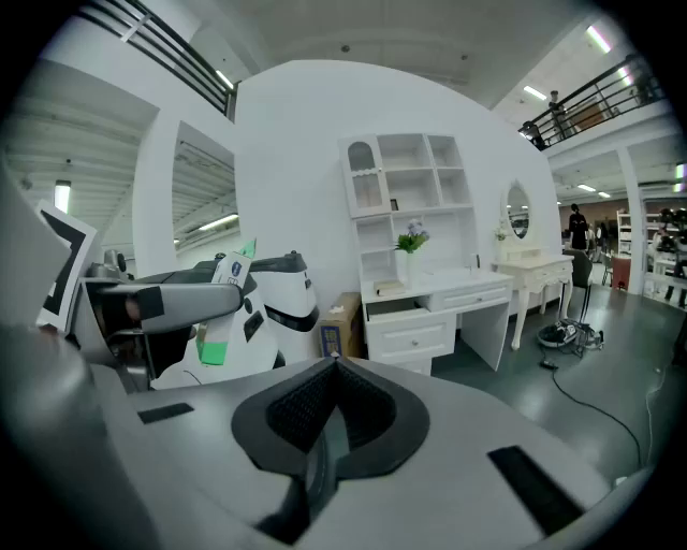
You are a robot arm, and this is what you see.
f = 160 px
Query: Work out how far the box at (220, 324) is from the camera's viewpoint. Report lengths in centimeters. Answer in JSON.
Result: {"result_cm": 11.1}
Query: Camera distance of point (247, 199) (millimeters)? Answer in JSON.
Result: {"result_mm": 1402}
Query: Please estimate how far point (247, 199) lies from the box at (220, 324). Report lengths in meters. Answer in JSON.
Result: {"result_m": 1.728}
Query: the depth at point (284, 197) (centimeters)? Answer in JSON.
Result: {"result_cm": 137.0}
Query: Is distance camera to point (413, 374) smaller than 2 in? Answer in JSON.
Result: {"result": false}
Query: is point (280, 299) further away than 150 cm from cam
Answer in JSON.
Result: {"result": false}
